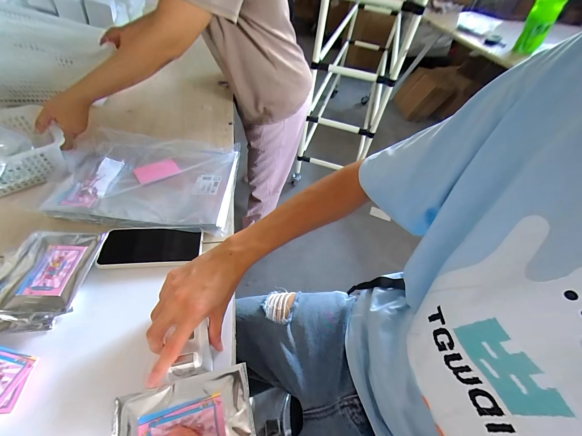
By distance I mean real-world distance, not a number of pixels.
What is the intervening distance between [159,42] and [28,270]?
1.930ft

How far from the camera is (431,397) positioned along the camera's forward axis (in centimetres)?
28.0

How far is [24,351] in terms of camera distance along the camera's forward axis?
33.8 cm

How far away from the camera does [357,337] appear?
43.0cm

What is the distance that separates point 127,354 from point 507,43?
2.643 m

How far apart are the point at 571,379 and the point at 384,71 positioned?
2099 millimetres

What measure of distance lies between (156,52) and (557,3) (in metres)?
2.283

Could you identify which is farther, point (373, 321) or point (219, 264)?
point (373, 321)

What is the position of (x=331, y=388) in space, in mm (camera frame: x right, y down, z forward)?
(62, 264, 396)

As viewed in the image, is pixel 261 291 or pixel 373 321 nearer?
pixel 373 321

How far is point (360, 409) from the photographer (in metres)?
0.367

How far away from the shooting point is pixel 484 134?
23.6 centimetres

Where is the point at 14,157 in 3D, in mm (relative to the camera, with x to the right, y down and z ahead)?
(-510, -113, 472)

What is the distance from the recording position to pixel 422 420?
0.318m

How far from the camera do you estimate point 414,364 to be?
0.988ft

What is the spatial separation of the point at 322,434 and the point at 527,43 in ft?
7.956

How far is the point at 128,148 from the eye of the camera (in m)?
0.619

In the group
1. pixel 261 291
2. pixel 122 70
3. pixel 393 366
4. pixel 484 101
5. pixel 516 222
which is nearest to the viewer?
pixel 516 222

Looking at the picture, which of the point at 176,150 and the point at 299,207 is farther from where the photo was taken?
the point at 176,150

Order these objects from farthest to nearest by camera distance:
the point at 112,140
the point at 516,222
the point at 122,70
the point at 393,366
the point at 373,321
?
the point at 122,70
the point at 112,140
the point at 373,321
the point at 393,366
the point at 516,222

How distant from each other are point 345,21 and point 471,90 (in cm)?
140.8

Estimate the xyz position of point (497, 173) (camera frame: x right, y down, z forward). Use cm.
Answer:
(18.9, -4.1, 23.4)
